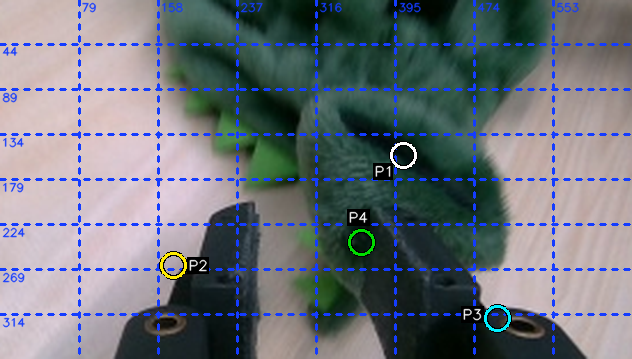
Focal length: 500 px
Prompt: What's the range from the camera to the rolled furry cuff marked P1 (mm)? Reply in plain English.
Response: The distance between the lens and the rolled furry cuff marked P1 is 120 mm.

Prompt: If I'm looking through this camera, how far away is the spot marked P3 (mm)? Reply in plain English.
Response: The estimated depth of the spot marked P3 from the camera is 74 mm.

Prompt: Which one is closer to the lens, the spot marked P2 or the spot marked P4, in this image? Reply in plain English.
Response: Depth-wise, of the spot marked P2 and the spot marked P4, the nearer is the spot marked P4.

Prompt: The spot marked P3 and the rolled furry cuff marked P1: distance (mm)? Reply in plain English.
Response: Taking depth into account, the spot marked P3 and the rolled furry cuff marked P1 are 54 mm apart.

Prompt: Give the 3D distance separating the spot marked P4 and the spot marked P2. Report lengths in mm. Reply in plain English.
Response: The direct distance between the spot marked P4 and the spot marked P2 works out to 80 mm.

